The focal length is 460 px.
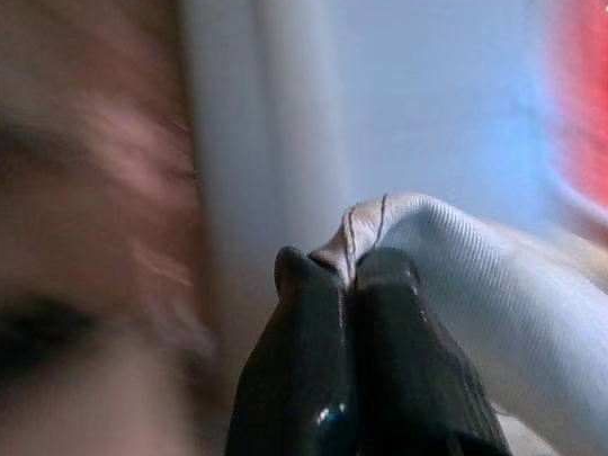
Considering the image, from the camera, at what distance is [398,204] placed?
9.5cm

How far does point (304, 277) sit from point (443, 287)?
3.5 cm

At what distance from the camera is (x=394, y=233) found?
93 millimetres

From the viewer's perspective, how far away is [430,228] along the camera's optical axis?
9.5 centimetres

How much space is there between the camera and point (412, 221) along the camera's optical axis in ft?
0.312

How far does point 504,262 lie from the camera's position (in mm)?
94

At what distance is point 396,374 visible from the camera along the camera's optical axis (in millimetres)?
60

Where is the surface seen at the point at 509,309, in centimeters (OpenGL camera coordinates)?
(4.1, -1.6, -9.2)

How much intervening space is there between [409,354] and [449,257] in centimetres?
3.9

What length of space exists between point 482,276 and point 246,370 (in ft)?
0.178

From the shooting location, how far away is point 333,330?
0.213ft

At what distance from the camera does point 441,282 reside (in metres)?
0.096

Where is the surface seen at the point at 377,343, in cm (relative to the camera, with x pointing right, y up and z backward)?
(1.0, -1.6, -6.4)

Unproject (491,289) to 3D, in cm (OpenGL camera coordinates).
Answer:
(3.8, -1.3, -9.3)

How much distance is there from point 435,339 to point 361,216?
34mm

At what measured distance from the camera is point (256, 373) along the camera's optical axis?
0.203 feet
